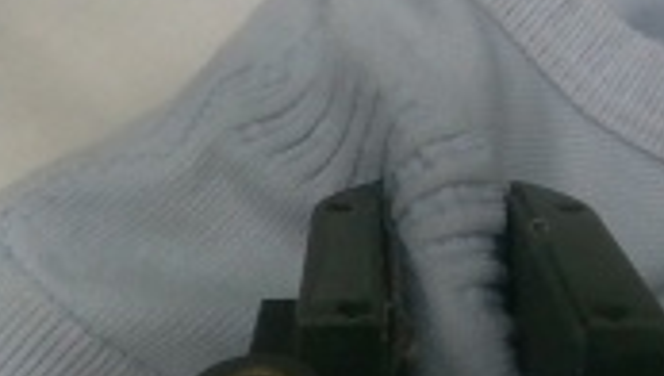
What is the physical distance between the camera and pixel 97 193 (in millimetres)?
162

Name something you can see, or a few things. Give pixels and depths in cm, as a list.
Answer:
- ribbed blue fabric [454, 101]: 15.9 cm

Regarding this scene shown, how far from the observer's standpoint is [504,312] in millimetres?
103

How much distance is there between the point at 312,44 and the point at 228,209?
0.124ft

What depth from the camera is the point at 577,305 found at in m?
0.078

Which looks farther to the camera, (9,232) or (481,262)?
(9,232)

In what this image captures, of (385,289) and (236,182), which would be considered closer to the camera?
(385,289)

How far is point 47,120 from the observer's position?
0.664 ft

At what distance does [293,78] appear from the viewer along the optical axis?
6.63 inches

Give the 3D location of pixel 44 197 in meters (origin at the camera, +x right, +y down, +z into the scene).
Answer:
(-0.054, 0.002, 0.159)

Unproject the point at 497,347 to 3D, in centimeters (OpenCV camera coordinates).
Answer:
(1.9, 1.9, 9.7)

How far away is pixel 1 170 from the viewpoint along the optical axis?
0.641 feet

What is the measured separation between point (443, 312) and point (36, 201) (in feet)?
0.295

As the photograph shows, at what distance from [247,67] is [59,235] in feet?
0.166

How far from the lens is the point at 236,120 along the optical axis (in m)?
0.167

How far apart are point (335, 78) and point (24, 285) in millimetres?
69

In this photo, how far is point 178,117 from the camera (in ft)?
0.563

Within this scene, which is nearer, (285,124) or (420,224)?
(420,224)
